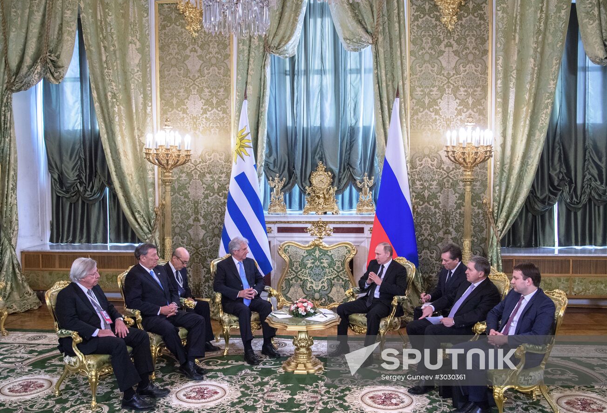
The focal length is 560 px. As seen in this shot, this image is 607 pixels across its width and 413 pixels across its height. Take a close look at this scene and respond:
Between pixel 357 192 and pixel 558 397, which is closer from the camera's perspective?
pixel 558 397

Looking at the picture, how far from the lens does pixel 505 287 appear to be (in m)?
5.26

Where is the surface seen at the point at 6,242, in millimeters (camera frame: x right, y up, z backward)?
(-4237, -519, -7984)

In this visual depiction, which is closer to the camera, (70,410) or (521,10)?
(70,410)

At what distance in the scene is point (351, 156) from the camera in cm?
799

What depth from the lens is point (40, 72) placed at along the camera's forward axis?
26.0 ft

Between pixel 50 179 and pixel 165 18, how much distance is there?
3156 millimetres

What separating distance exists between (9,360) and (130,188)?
280 cm

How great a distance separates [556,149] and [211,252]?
508 cm

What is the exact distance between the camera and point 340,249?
6.73 metres

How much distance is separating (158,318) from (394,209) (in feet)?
10.3

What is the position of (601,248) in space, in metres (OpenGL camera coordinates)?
(4.20, -0.60, -7.89)

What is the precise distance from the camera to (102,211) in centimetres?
872

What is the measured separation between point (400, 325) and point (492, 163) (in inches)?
114

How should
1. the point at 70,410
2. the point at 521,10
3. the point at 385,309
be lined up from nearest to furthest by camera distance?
1. the point at 70,410
2. the point at 385,309
3. the point at 521,10

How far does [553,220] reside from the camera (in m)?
8.06

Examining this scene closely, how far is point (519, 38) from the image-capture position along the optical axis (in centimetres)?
732

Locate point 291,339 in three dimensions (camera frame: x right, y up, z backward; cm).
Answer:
(-14, -158, -667)

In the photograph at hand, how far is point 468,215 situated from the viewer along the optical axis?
6960mm

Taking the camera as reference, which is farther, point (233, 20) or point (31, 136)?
point (31, 136)

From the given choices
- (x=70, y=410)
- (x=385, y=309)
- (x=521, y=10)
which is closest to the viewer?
(x=70, y=410)

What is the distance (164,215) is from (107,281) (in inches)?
56.6

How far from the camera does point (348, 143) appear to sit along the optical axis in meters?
7.98
